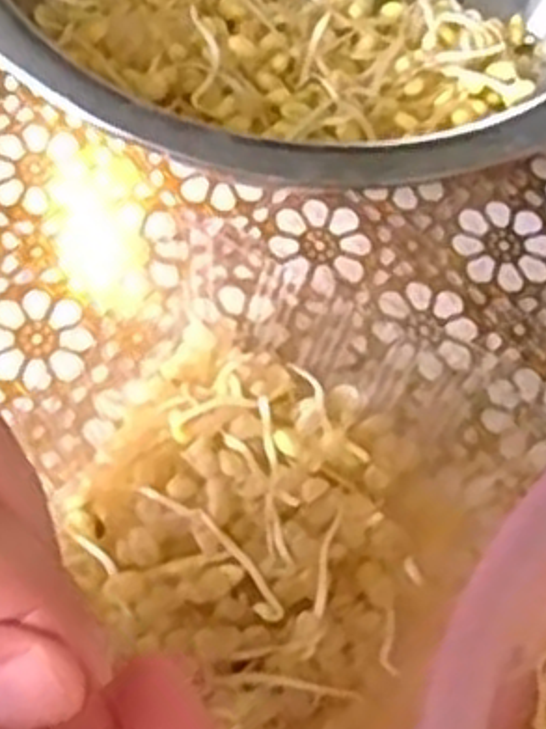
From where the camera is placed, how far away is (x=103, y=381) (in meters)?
0.428

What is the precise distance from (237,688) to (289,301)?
149 millimetres

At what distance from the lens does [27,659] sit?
0.743 feet

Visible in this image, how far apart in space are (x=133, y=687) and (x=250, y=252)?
0.215m

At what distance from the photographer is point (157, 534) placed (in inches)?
15.33

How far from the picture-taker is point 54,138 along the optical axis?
469mm

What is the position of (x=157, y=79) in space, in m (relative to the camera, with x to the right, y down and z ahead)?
(-0.043, -0.105, 0.440)

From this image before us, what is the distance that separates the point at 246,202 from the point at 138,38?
7.4 cm

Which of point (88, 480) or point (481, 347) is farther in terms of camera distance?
point (481, 347)

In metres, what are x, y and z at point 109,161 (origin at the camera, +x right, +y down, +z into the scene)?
(-0.064, -0.079, 0.467)

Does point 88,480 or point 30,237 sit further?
point 30,237

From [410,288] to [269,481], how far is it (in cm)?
10.6

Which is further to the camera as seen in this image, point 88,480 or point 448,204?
point 448,204

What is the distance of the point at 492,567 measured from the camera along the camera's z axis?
0.329m

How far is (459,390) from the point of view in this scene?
0.441m

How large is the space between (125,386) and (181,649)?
102mm

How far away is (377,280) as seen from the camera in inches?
18.00

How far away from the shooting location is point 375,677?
0.373m

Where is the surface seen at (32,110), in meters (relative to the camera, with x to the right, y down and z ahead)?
(-0.096, -0.101, 0.474)

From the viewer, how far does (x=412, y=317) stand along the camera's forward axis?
1.484 ft

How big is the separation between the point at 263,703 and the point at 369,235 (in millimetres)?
186
